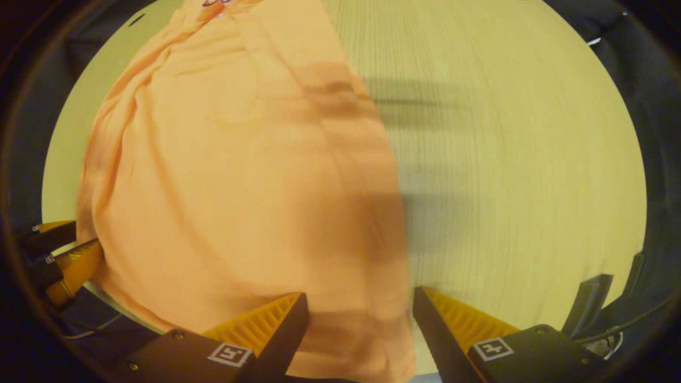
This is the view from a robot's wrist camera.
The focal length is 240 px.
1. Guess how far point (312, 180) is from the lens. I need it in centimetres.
12.9 centimetres.
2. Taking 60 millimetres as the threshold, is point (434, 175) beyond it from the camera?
Yes
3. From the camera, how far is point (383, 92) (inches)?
Roughly 5.2 inches from the viewpoint.
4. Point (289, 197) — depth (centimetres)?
Close to 13.0 centimetres.
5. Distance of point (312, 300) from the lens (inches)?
Around 4.9 inches.
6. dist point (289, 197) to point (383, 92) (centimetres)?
About 9.2 centimetres.
